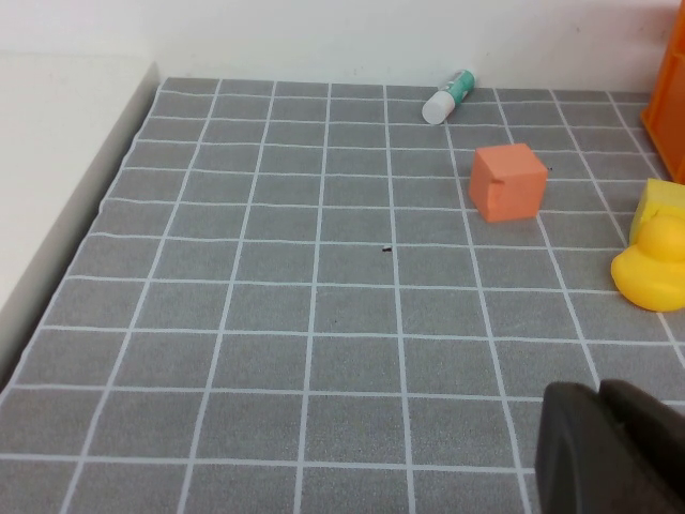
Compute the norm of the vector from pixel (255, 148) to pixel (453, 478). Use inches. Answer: About 13 in.
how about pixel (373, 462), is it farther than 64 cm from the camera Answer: No
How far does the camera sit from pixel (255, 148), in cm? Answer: Maybe 52 cm.
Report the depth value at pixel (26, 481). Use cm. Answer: It's roughly 29 cm from the lens.
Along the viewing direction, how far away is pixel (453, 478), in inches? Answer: The depth is 12 in.
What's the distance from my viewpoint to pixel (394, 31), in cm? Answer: The depth is 59 cm.
